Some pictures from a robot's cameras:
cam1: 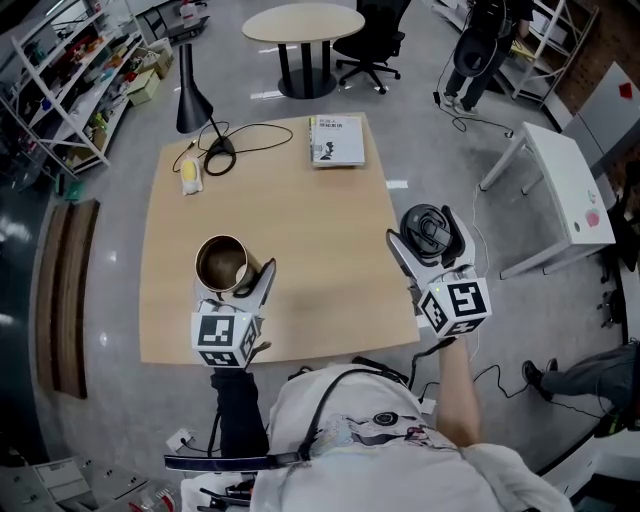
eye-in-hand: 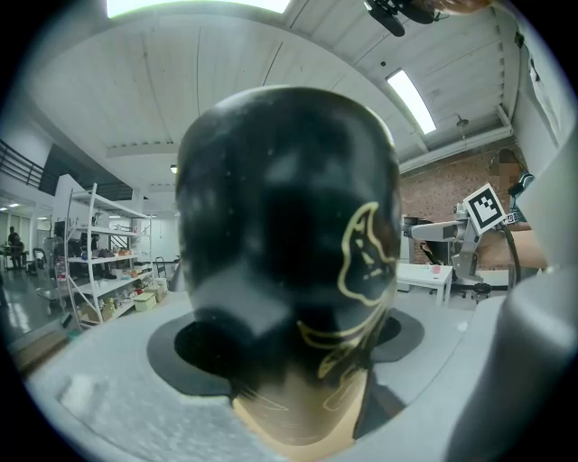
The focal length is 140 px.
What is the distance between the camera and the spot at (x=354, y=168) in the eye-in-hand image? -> Roughly 0.094 m.
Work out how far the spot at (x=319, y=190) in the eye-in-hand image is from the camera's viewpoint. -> Roughly 0.092 m.
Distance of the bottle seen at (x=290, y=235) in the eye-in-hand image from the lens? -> Roughly 0.094 m.
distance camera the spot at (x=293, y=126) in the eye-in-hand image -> Roughly 0.087 m.
